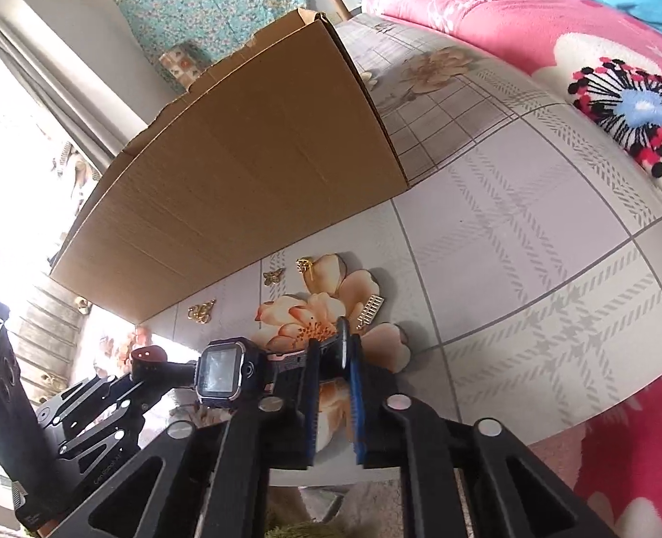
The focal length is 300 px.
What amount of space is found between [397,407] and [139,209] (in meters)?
0.17

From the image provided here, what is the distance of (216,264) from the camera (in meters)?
0.21

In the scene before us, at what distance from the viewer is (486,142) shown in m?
0.15

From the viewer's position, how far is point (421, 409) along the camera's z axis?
73 millimetres

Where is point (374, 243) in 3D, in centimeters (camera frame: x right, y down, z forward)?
(2.5, -1.5, 16.9)

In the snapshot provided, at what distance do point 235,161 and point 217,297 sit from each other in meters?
0.12

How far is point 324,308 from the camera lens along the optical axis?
0.16 meters

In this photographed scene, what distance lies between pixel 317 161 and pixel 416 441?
0.14 metres

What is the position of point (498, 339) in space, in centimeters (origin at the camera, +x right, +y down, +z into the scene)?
(6.9, 2.9, 10.6)

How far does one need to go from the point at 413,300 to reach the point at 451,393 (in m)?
0.05

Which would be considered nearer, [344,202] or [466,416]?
[466,416]

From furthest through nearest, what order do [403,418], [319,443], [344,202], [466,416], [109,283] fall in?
[109,283] → [344,202] → [319,443] → [466,416] → [403,418]

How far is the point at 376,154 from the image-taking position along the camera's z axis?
150mm

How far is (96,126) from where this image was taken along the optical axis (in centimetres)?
123.2

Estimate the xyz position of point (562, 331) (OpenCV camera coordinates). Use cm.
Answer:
(9.0, 2.4, 8.8)

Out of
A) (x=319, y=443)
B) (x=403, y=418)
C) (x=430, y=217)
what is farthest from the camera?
(x=430, y=217)

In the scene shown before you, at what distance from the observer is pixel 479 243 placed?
130mm

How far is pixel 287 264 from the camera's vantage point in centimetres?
19.5

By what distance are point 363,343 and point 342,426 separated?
4.2 centimetres

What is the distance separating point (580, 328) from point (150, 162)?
0.21 metres

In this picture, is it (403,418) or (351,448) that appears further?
(351,448)

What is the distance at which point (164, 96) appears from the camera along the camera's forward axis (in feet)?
5.14

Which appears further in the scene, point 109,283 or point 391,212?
point 109,283
